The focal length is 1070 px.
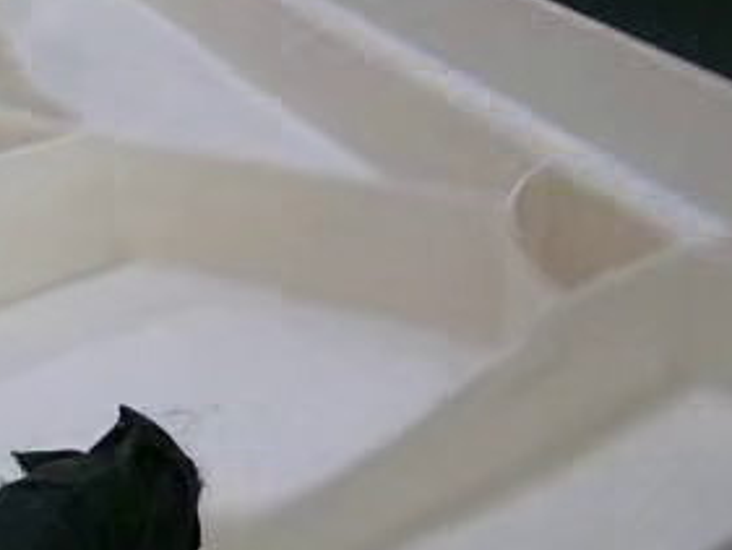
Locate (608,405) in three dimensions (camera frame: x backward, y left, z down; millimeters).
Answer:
(-183, -43, 23)

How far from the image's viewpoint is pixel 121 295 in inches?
9.83

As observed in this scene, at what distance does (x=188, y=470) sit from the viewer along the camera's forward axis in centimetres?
10.3

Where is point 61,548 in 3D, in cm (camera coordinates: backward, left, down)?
(-7.5, 2.1, 1.9)

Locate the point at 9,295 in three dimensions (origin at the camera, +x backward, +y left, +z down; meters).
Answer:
(-0.249, 0.081, 0.005)

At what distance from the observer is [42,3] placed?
41.3 cm

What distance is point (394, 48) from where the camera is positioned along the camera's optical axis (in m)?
0.305

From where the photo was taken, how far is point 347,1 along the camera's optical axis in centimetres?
33.3

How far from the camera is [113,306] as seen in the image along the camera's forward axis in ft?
0.804

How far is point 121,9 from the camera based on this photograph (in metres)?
0.406

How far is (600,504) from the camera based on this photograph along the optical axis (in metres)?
0.169

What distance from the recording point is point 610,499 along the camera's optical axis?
0.558ft
